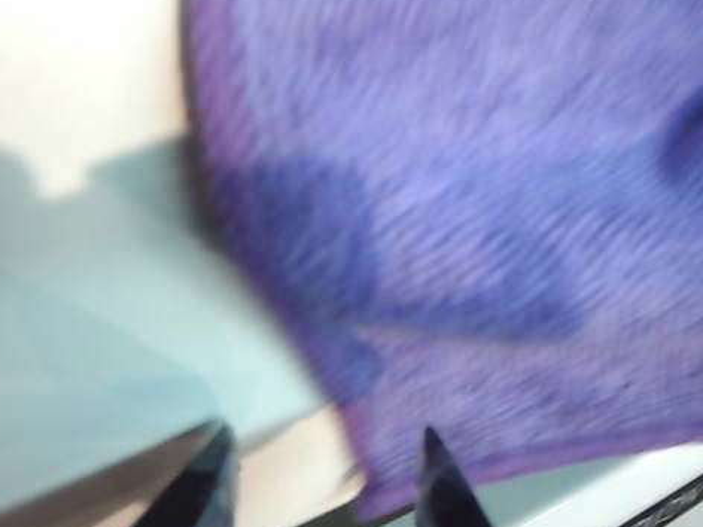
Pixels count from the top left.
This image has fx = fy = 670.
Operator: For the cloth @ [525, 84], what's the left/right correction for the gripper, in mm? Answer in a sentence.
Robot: The side-to-side move that centers the gripper on the cloth @ [525, 84] is 28 mm right.
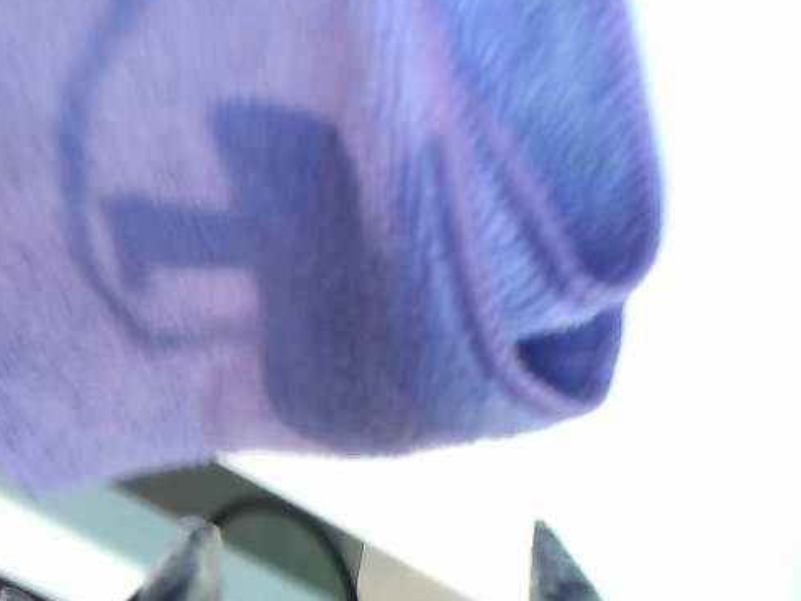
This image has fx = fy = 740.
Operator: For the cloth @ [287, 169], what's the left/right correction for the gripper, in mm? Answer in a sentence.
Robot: The side-to-side move that centers the gripper on the cloth @ [287, 169] is 17 mm left.
